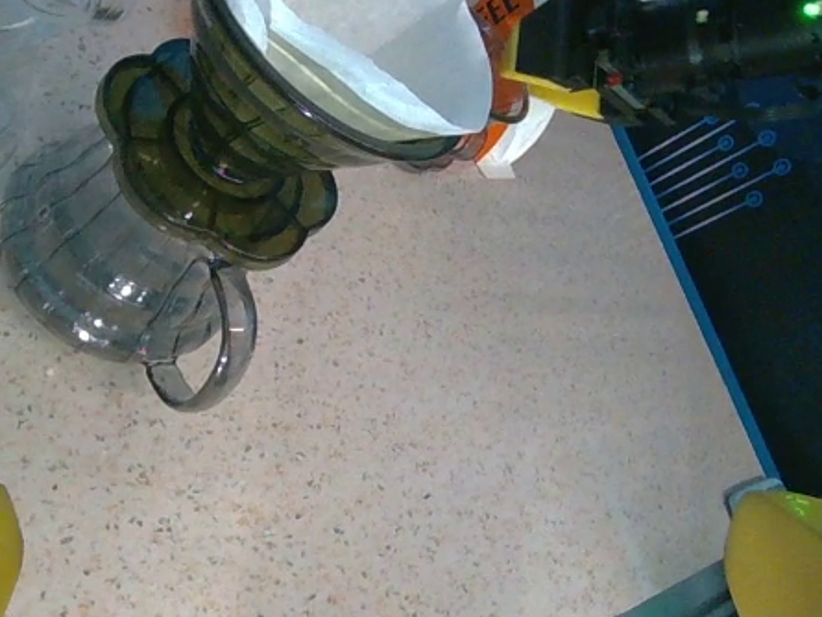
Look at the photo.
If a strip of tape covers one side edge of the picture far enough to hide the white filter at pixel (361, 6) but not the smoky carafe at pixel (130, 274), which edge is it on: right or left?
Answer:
Right.
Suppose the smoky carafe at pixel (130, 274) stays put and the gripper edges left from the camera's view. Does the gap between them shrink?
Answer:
Yes.
